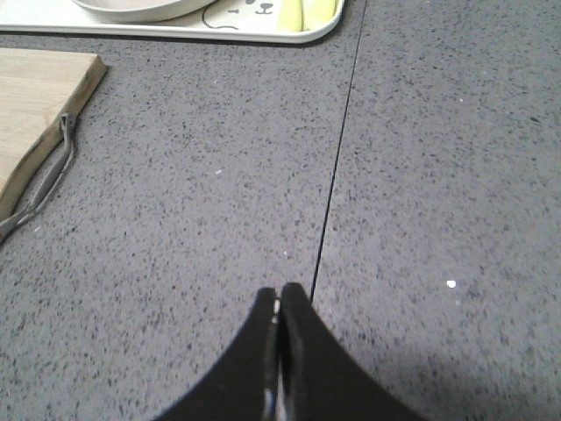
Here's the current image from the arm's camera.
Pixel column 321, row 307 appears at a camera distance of 23.7 cm.
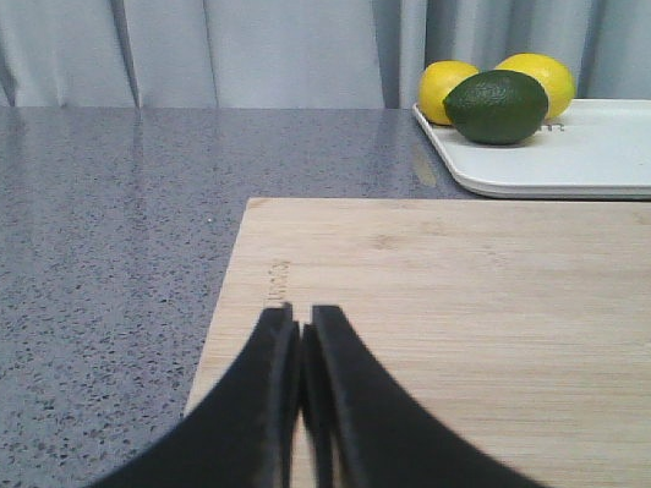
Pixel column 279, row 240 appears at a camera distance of 32.8 cm.
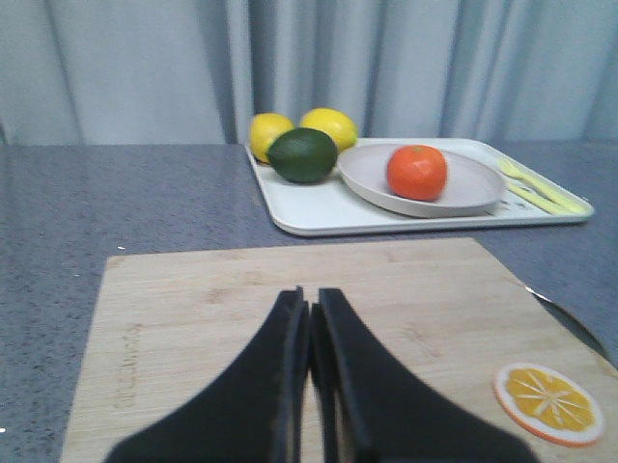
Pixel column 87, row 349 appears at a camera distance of 29.1 cm.
